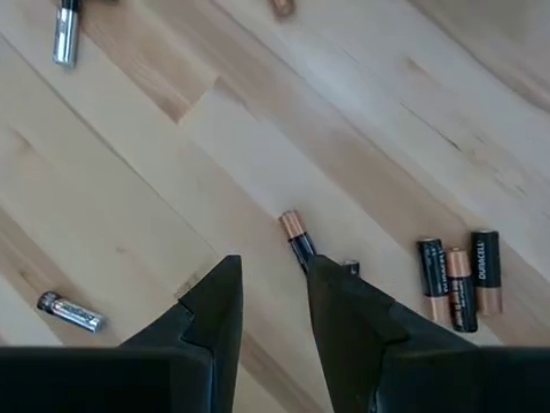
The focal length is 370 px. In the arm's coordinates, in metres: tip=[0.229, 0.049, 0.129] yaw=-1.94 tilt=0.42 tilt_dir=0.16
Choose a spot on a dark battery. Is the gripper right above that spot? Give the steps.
Dark battery: pixel (457, 258)
Going straight down, the gripper lands at: (299, 240)
Offset right in the picture ≈ 0.092 m
Offset up in the picture ≈ -0.010 m
Picture right, in the arm's axes = (cos(yaw), sin(yaw)) = (cos(-1.94), sin(-1.94)) = (-0.361, -0.933)
Picture up, in the arm's axes = (-sin(yaw), cos(yaw)) = (0.933, -0.361)
Move = offset right × picture right + offset up × picture up = 0.092 × (-0.361, -0.933) + (-0.010) × (0.933, -0.361) = (-0.043, -0.082) m
Goal = tip + move = (0.229, 0.049) + (-0.043, -0.082) = (0.186, -0.033) m
Length of the move = √((-0.043)² + (-0.082)²) = 0.093 m
Lined up (within 0.02 m)? 0.093 ≥ 0.02, so no
